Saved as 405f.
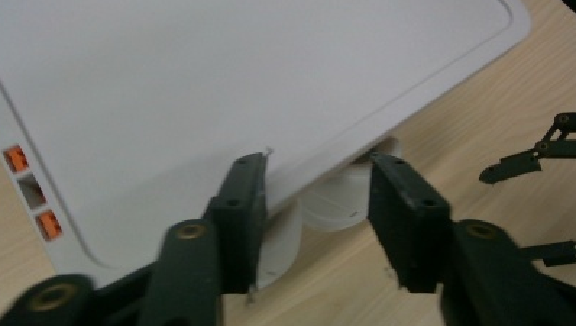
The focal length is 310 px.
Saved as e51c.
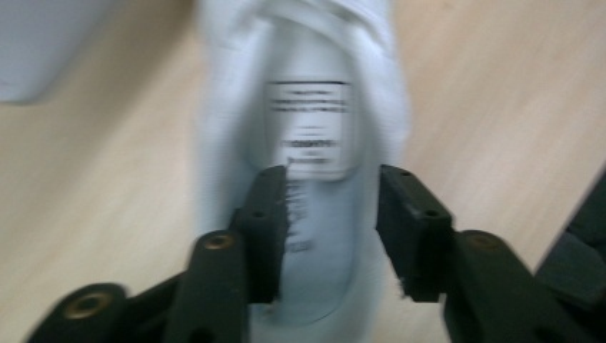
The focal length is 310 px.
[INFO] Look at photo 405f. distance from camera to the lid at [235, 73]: 134 mm.
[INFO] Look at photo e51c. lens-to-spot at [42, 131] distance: 199 mm.
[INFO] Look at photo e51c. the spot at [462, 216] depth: 209 mm.
